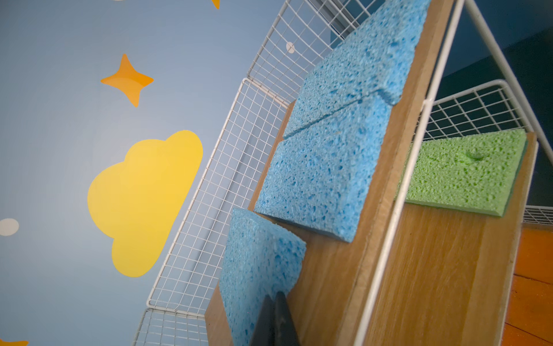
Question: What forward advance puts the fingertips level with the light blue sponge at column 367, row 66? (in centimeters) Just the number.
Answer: 7.9

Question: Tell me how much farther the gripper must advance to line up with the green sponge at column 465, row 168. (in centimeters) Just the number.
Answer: 11.5

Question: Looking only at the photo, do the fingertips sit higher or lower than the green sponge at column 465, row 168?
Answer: lower

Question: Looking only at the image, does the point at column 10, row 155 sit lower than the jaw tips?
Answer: no

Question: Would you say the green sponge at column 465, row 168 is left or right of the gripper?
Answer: right

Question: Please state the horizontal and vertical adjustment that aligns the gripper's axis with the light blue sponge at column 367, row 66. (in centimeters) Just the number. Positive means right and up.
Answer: [6.1, 9.9]

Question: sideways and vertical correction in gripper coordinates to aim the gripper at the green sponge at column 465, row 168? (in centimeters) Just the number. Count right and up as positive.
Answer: [19.1, 2.3]

